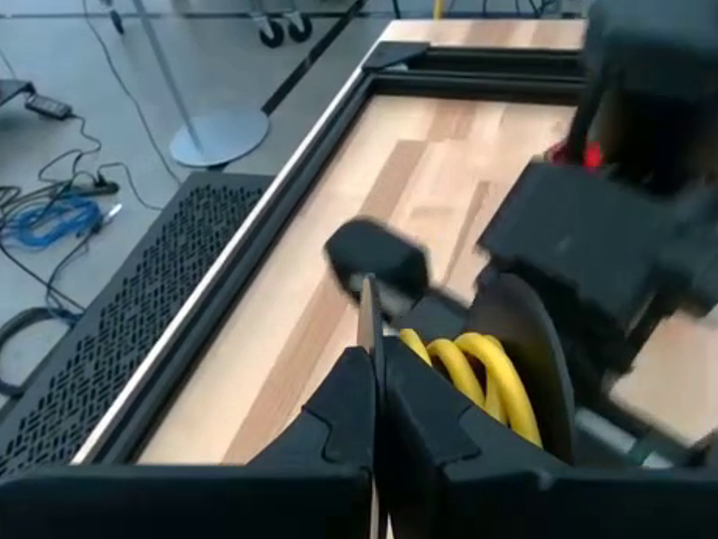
What depth does the camera see pixel (675, 363) at? Measure in feet. Round it.
Answer:
1 ft
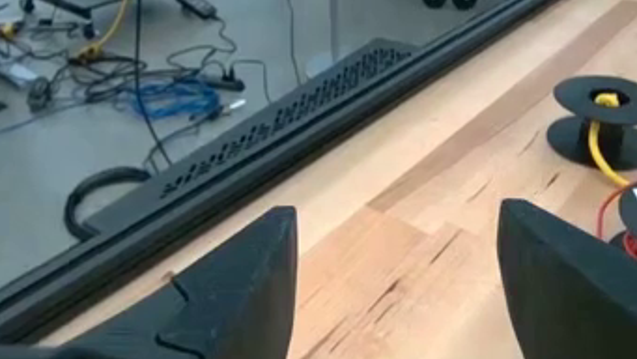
What depth does the camera see pixel (17, 146) at?
A. 6 ft
B. 12 ft
C. 3 ft
Answer:
A
